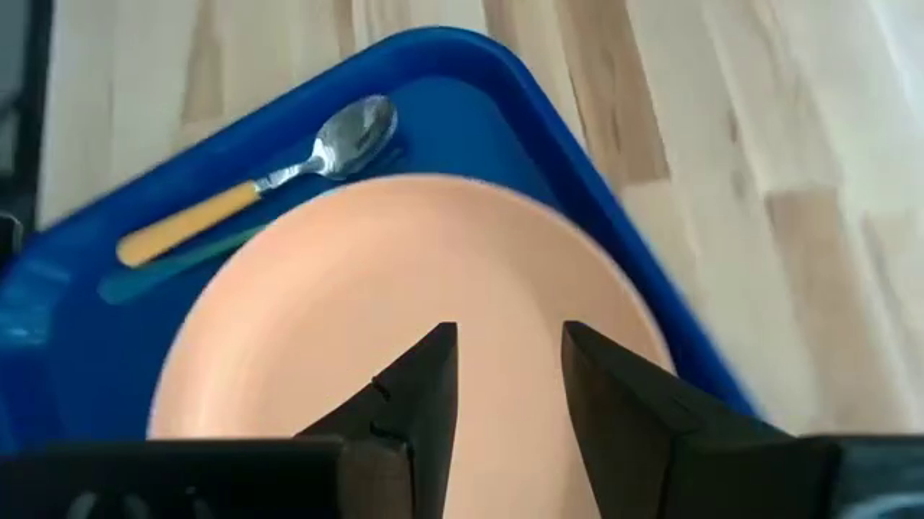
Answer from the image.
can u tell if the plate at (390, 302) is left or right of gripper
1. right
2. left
2.
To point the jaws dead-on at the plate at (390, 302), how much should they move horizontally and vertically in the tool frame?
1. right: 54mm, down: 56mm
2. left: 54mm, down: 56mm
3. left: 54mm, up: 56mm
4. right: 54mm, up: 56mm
2.
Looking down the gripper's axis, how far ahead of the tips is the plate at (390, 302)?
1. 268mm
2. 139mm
2.
